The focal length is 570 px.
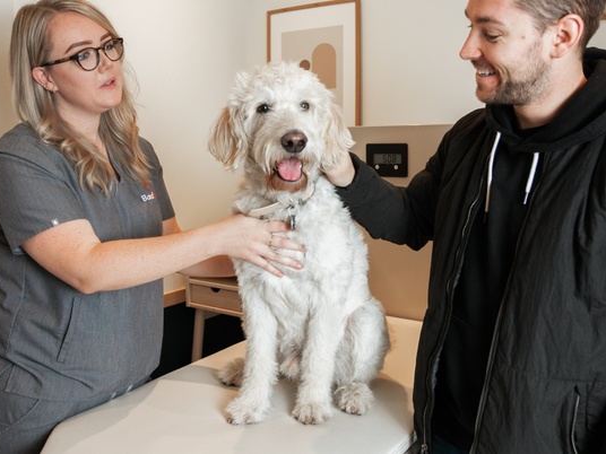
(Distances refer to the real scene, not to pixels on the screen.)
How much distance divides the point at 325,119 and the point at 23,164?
2.53 ft

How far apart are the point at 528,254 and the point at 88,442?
1.07 meters

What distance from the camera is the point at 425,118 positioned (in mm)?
2906

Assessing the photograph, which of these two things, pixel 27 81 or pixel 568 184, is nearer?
pixel 568 184

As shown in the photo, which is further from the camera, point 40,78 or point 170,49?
point 170,49

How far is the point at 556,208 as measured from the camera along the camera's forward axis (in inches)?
42.2

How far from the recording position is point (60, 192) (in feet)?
4.55

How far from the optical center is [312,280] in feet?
4.83

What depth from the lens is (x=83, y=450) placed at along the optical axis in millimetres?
1319

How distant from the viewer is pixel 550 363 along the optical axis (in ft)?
3.51

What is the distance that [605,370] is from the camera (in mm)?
1059

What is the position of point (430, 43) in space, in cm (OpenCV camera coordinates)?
(64, -92, 287)

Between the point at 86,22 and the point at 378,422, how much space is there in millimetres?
1296

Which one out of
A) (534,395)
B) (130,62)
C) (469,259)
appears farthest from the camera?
(130,62)

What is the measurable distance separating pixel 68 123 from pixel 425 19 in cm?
196

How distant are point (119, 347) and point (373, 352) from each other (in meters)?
0.69

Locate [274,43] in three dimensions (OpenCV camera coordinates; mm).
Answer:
(-170, -1080, 3372)

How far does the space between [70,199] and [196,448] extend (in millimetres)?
667

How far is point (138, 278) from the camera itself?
1.35 metres

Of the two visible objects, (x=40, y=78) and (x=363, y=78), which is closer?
(x=40, y=78)

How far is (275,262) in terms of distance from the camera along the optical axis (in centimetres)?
146

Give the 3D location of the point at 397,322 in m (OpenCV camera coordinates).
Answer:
(0.38, 0.38, 2.28)

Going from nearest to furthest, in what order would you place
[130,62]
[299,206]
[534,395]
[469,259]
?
[534,395] → [469,259] → [299,206] → [130,62]
